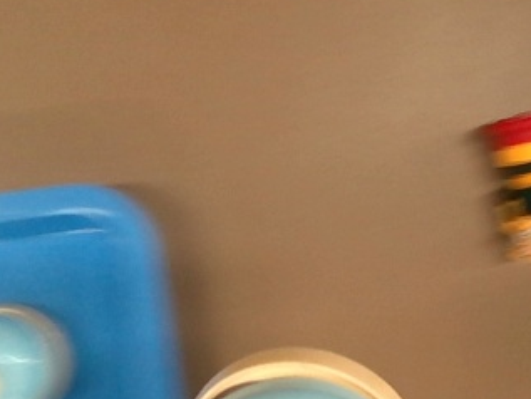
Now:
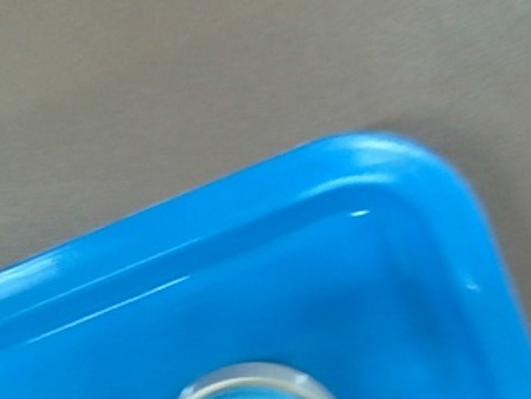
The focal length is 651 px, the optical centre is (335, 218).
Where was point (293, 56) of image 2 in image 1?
[92, 133]
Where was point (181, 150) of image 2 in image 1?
[11, 168]
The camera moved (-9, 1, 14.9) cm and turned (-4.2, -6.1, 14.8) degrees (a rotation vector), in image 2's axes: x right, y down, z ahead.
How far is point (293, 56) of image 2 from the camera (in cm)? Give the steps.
Match in image 1: (92, 133)
Lens distortion: small
Without the rotation = (92, 133) rotated by (4.2, 6.1, -14.8) degrees = (147, 143)
Disparity in x = 147 - 293 = -146 px
Pixels from centre = 147 - 335 = -188 px
Depth = (focal length · move right - pixels from centre · move ahead) / disparity = (651 · (-9) - (-188) · 14.9) / (-146) = (-5859 - (-2801.2)) / (-146) = -3057.8 / (-146) = 20.9 cm
